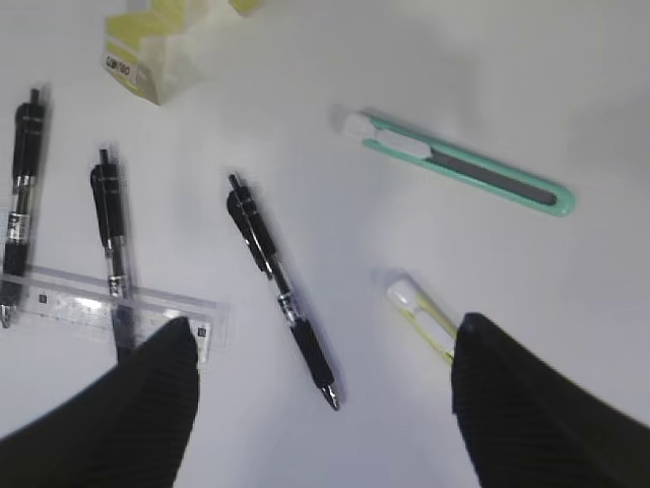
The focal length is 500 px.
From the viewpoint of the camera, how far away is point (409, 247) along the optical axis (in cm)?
28.2

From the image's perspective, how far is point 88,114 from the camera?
0.301 metres

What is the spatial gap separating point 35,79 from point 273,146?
15.2 centimetres

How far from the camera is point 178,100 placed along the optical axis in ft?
0.963

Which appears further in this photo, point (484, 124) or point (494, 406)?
point (484, 124)

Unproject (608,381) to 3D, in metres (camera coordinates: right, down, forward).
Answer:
(0.154, 0.086, 0.274)

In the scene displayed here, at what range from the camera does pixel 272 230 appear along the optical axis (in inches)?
11.50

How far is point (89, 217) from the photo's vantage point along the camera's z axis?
0.307 m

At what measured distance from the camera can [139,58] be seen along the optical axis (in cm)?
29.3

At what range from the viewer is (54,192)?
0.309 metres

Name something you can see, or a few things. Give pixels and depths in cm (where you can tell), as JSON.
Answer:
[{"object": "teal knife", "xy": [467, 167], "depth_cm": 26.8}, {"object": "yellow knife", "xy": [423, 309], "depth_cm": 27.3}, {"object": "clear ruler", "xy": [70, 295]}]

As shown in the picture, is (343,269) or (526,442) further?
(343,269)

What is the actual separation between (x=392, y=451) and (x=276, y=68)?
232 millimetres

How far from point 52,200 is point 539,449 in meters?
0.311

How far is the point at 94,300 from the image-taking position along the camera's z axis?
0.311m

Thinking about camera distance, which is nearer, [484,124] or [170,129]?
[484,124]

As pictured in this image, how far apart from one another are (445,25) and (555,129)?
0.265 feet

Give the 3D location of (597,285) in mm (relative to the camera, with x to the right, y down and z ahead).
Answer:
(146, 33, 271)
